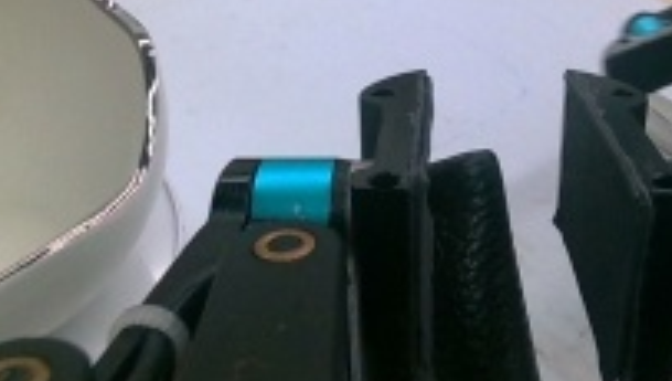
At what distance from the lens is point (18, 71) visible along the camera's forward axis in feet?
0.833

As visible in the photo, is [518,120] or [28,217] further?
[518,120]

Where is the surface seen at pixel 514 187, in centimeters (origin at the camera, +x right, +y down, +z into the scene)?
(8.4, -0.1, 33.0)

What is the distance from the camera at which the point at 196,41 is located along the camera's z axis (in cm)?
39.1

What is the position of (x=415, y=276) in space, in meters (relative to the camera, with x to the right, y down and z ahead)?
(0.009, 0.010, 0.084)

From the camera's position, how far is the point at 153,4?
41.3 centimetres

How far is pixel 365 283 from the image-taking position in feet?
0.276

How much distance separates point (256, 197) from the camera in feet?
0.295

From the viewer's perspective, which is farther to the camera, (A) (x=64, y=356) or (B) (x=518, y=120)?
(B) (x=518, y=120)

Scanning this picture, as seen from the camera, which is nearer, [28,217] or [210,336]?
[210,336]

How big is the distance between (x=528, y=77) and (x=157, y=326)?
0.364 m

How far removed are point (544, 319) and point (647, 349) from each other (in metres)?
0.196

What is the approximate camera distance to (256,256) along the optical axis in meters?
0.073

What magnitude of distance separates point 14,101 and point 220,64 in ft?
0.437

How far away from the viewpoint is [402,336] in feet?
0.282

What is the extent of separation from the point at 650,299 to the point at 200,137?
270 mm

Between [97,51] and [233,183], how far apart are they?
0.160m

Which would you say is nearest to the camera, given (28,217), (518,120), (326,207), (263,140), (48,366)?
(48,366)

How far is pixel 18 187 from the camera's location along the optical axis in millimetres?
257

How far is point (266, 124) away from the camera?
13.55 inches

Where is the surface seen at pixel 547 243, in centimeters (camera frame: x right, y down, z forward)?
(9.2, 2.3, 30.3)

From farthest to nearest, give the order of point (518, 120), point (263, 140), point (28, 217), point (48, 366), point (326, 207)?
point (518, 120) > point (263, 140) > point (28, 217) > point (326, 207) > point (48, 366)

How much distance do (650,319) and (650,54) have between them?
17.8cm
